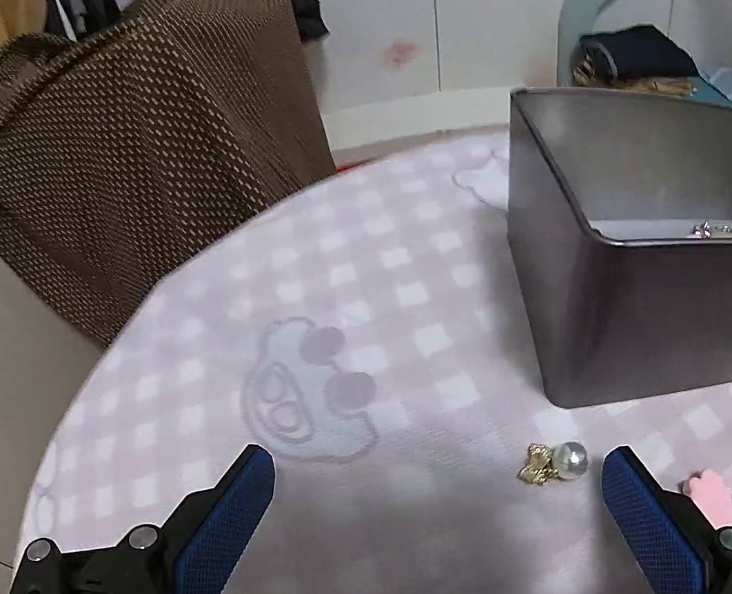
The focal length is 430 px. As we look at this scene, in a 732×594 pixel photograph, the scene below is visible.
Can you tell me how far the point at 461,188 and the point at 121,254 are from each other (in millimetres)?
555

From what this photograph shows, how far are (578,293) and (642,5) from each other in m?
1.433

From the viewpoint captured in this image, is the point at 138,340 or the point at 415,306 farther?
the point at 138,340

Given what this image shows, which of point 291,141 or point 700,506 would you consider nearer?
point 700,506

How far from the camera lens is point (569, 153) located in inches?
5.89

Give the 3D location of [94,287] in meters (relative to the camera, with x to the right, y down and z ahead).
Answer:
(-0.478, -0.027, 0.627)

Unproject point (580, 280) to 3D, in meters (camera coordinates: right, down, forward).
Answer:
(0.048, -0.004, 0.086)

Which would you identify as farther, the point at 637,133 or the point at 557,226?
the point at 637,133

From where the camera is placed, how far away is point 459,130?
0.939 metres

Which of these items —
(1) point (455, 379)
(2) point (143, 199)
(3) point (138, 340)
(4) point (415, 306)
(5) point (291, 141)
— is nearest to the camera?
(1) point (455, 379)

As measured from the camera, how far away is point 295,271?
0.191 meters

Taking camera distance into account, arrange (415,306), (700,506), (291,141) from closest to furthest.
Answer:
(700,506), (415,306), (291,141)

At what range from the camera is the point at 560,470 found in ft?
0.344

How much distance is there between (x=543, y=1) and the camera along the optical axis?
927 millimetres

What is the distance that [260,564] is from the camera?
0.348 ft

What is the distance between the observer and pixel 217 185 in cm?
48.4

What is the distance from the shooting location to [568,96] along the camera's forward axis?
5.15 inches

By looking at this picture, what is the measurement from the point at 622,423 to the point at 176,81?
506mm

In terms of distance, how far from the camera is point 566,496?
0.330ft

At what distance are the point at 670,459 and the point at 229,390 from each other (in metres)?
0.156

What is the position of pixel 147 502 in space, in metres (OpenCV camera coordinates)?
(-0.083, 0.071, 0.126)

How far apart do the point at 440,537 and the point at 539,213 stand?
9.7 centimetres

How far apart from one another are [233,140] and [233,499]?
457 mm
